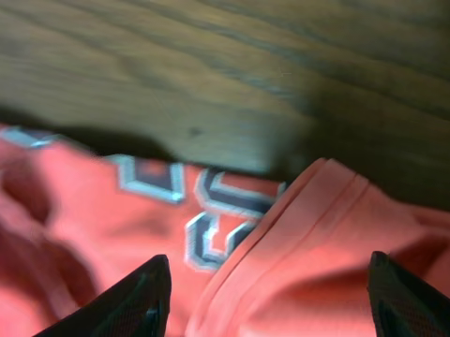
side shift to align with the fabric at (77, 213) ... 9 centimetres to the left.
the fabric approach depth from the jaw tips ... 5 centimetres.
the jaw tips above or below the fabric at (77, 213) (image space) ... Below.
